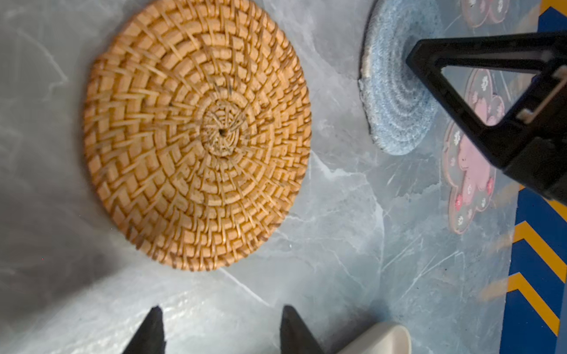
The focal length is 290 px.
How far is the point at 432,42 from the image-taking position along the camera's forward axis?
0.634ft

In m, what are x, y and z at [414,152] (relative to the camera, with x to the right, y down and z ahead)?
(0.099, -0.019, 0.256)

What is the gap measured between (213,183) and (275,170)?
34mm

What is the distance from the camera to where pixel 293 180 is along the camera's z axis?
153 millimetres

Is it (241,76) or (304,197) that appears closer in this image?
(241,76)

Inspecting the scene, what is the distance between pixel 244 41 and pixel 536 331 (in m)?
0.679

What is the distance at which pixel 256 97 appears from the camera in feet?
0.422

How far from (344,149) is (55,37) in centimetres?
15.7

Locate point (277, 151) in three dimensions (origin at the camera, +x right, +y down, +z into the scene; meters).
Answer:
(-0.004, -0.012, 0.142)

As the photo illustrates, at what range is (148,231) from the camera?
0.337 ft

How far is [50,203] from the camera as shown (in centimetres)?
8.2

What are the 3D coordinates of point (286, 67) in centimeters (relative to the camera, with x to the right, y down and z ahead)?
(0.0, -4.8, 13.8)

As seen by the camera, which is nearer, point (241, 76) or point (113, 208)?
point (113, 208)

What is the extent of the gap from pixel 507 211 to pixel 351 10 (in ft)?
1.381

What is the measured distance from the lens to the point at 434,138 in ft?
0.914

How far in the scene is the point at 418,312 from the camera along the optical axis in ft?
1.009

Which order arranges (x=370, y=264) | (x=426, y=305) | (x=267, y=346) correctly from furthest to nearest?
(x=426, y=305) → (x=370, y=264) → (x=267, y=346)

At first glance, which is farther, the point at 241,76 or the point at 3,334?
the point at 241,76

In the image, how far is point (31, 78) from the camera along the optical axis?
0.073 m

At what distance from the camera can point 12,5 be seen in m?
0.067

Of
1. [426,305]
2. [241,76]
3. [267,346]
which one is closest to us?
[241,76]

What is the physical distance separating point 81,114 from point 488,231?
47.0 centimetres

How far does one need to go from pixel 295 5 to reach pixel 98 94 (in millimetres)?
102
